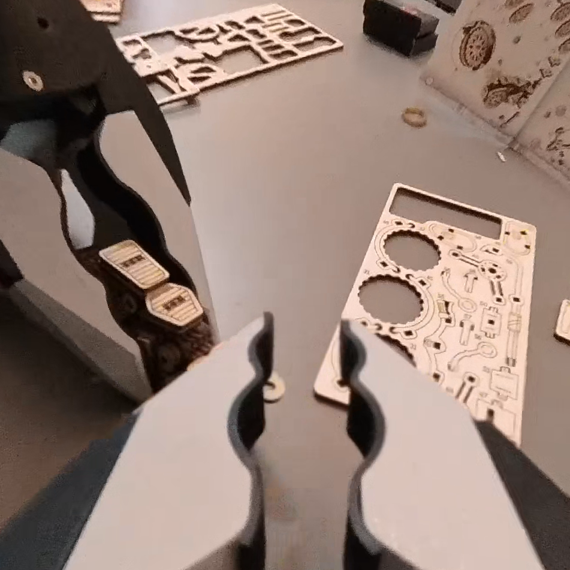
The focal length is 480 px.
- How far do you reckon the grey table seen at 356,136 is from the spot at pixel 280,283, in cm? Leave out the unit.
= 15.2
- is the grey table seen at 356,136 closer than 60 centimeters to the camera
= yes
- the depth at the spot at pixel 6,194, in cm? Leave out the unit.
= 16.3
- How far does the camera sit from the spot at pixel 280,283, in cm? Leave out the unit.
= 25.1
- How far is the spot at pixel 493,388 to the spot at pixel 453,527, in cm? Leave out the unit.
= 16.2
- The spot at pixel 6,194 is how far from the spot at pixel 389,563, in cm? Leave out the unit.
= 15.8
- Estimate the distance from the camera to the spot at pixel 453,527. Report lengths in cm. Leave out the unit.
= 6.6
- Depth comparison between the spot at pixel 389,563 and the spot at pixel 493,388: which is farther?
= spot at pixel 493,388
